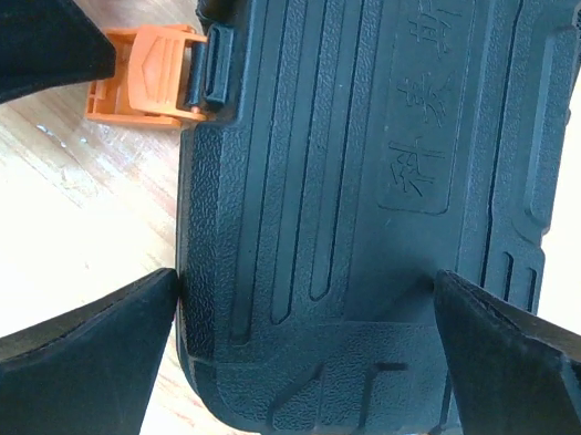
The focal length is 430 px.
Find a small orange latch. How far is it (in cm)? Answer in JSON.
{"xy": [141, 97], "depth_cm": 15.1}
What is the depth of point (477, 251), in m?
0.156
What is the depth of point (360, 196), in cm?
14.0
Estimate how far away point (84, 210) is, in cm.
17.6
